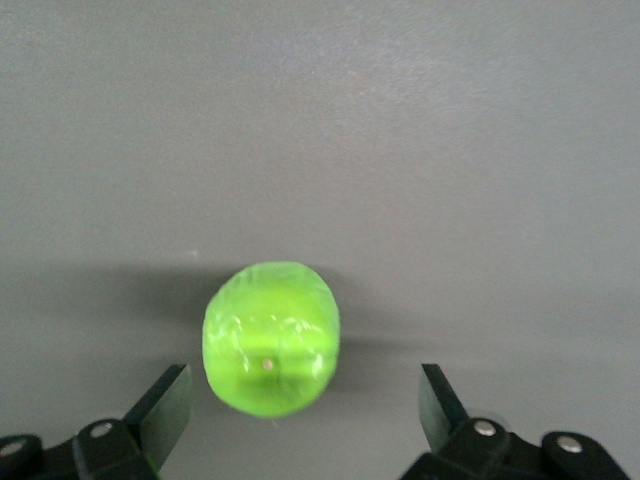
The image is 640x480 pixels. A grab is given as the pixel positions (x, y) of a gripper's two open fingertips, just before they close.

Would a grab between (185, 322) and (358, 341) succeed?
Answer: Yes

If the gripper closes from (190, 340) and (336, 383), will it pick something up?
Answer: Yes

